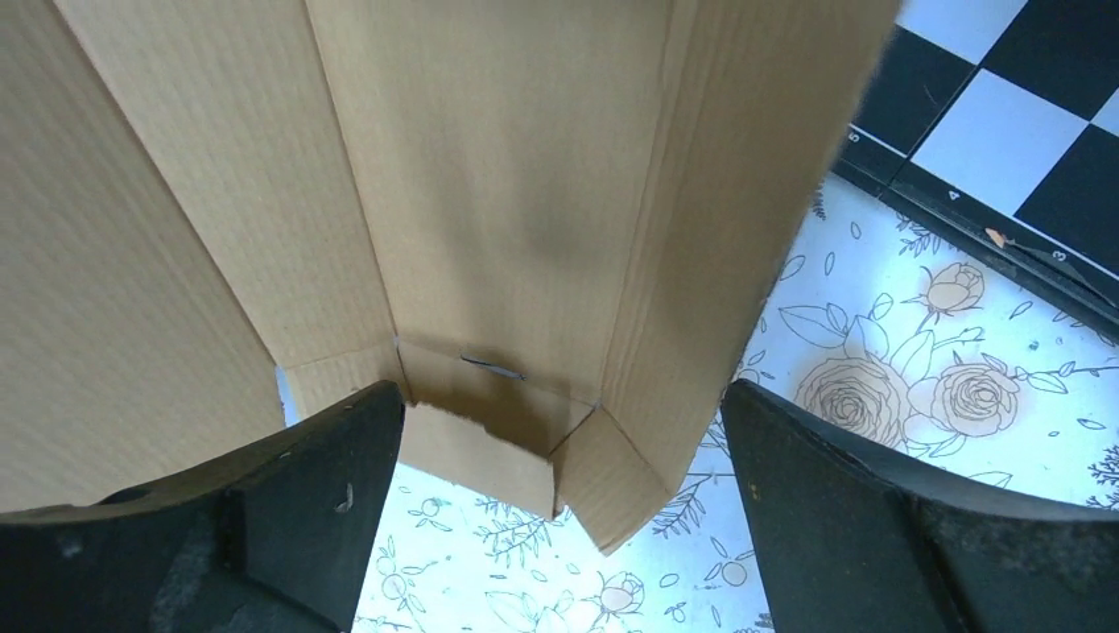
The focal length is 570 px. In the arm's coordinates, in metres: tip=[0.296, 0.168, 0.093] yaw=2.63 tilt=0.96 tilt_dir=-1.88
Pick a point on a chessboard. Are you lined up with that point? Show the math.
Chessboard: pixel (981, 145)
Spot straight below the gripper: (608, 382)
Gap right in the image ≈ 0.122 m
Gap up in the image ≈ 0.077 m
Image right, in the arm's axes = (cos(yaw), sin(yaw)) = (cos(2.63), sin(2.63)) = (-0.872, 0.490)
Image up, in the arm's axes = (-sin(yaw), cos(yaw)) = (-0.490, -0.872)
Move = gap right × image right + gap up × image up = 0.122 × (-0.872, 0.490) + 0.077 × (-0.490, -0.872) = (-0.144, -0.007) m
Goal = tip + move = (0.296, 0.168) + (-0.144, -0.007) = (0.152, 0.161) m
Length of the move = √((-0.144)² + (-0.007)²) = 0.144 m
Lined up (within 0.02 m)? 0.144 ≥ 0.02, so no
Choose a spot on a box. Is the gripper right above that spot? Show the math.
Box: pixel (455, 197)
Spot straight below the gripper: (608, 382)
Gap right in the image ≈ -0.035 m
Gap up in the image ≈ 0.057 m
Image right, in the arm's axes = (cos(yaw), sin(yaw)) = (cos(2.63), sin(2.63)) = (-0.872, 0.490)
Image up, in the arm's axes = (-sin(yaw), cos(yaw)) = (-0.490, -0.872)
Move = gap right × image right + gap up × image up = -0.035 × (-0.872, 0.490) + 0.057 × (-0.490, -0.872) = (0.003, -0.067) m
Goal = tip + move = (0.296, 0.168) + (0.003, -0.067) = (0.299, 0.101) m
Length of the move = √(0.003² + (-0.067)²) = 0.067 m
Lined up (within 0.02 m)? 0.067 ≥ 0.02, so no
